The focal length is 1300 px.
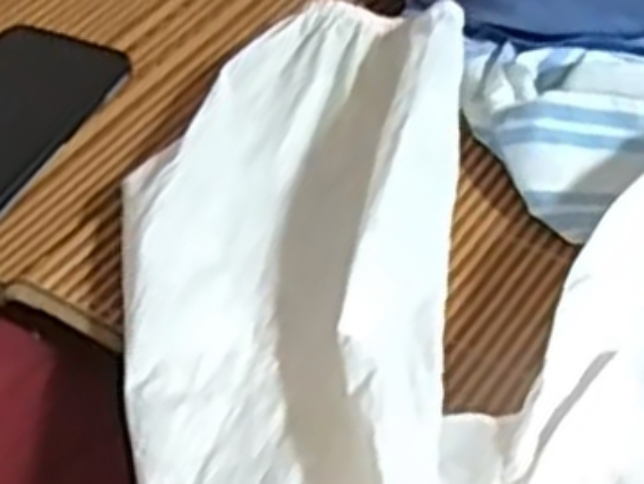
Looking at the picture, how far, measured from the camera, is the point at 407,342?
504mm

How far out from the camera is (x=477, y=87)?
63.1cm

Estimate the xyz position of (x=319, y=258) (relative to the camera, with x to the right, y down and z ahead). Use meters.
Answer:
(-0.001, 0.007, 0.569)

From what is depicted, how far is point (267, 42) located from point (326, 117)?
0.052m

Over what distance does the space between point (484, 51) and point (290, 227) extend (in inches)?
6.03

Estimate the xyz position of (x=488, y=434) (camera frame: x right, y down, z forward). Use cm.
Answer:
(6.0, 6.8, 46.8)

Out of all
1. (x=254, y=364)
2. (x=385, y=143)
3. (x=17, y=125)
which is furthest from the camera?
(x=17, y=125)

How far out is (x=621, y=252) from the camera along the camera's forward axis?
1.725 ft

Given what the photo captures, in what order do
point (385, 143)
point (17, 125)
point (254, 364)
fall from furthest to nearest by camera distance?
point (17, 125) → point (385, 143) → point (254, 364)

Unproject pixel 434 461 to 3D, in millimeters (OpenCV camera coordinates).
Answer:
(39, 75, 453)

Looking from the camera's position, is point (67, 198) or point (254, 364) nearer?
point (254, 364)

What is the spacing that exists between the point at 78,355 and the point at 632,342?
0.228 meters

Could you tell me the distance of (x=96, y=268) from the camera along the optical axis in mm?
573

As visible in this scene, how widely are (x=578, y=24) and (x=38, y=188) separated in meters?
0.272

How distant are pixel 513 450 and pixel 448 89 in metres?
0.207

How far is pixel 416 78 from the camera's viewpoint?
588 mm

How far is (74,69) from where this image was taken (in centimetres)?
66.2

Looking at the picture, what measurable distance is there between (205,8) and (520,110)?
20.1cm

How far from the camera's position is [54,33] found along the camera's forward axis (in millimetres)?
694

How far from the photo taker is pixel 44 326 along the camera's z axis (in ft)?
1.838

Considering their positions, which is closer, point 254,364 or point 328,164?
point 254,364

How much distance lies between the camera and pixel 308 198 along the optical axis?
59.4 centimetres
